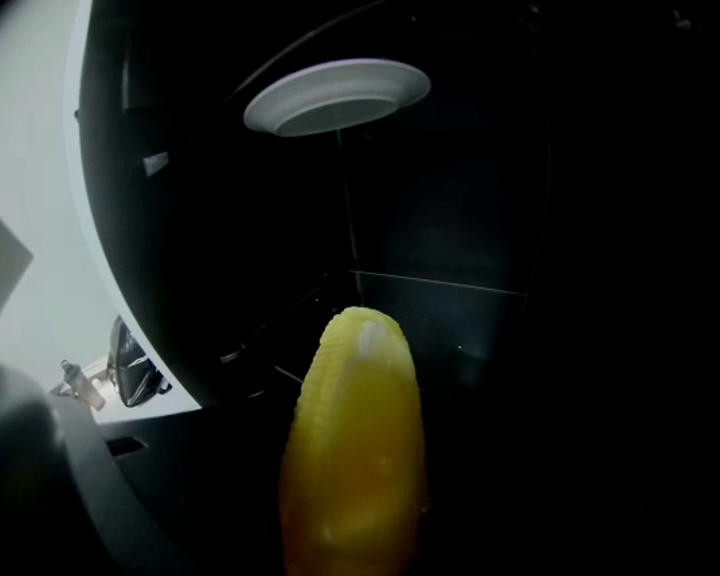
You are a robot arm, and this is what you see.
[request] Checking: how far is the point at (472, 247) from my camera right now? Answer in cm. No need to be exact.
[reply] It's about 25 cm away.
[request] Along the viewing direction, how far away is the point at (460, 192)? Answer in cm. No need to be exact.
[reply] 23 cm.
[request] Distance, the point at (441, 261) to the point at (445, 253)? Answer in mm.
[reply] Close to 14 mm.
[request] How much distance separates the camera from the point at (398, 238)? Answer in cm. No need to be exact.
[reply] The camera is 31 cm from the point at (398, 238).
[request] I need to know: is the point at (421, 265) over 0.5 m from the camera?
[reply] no
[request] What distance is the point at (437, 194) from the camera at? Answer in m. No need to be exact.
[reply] 0.25 m.
